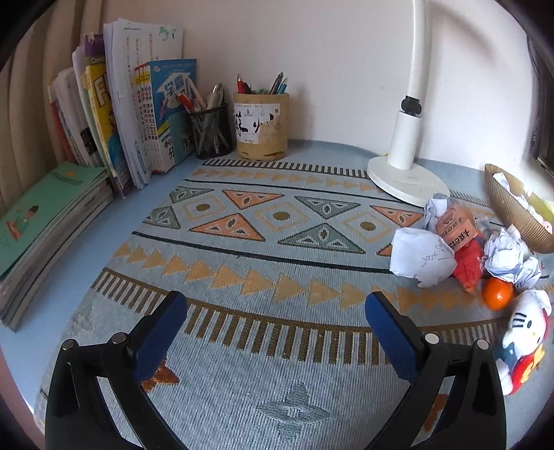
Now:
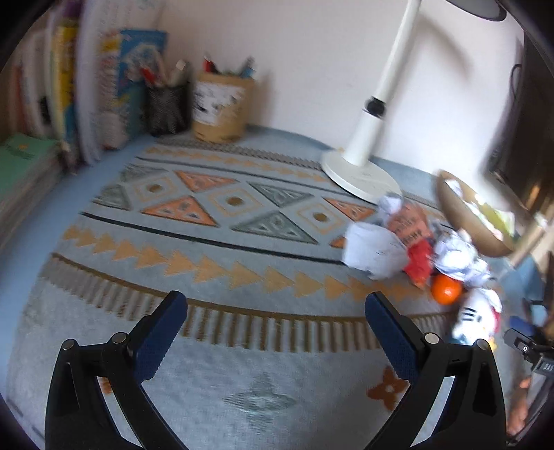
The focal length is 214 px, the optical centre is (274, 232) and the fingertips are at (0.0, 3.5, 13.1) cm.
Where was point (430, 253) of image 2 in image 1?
[481, 255]
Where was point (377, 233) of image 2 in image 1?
[423, 237]
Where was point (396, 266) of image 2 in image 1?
[444, 271]
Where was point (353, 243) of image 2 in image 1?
[398, 249]
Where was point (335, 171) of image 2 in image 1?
[380, 177]
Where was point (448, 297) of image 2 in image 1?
[500, 302]
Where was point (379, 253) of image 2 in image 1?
[426, 258]
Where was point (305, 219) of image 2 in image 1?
[352, 229]
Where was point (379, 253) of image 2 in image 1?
[425, 258]
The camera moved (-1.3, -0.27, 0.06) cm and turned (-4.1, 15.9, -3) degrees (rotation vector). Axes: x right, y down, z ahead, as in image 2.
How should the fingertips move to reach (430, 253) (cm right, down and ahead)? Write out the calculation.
In image 1: (481, 255)
Lens distortion: too large to triangulate
Depth ≈ 20.3 cm
Right of the camera ≈ 18.5 cm
Down from the camera ≈ 2.5 cm
Offset = (right, down, depth) − fingertips = (18.5, 2.5, 20.3) − (0.0, 3.5, 13.1) = (18.5, -1.0, 7.2) cm
Between the fingers? no
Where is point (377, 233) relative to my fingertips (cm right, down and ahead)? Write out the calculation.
In image 1: (423, 237)
Lens distortion: too large to triangulate
Depth ≈ 17.3 cm
Right of the camera ≈ 9.0 cm
Down from the camera ≈ 0.1 cm
Offset = (right, down, depth) − fingertips = (9.0, 0.1, 17.3) − (0.0, 3.5, 13.1) = (9.0, -3.4, 4.2) cm
Between the fingers? no
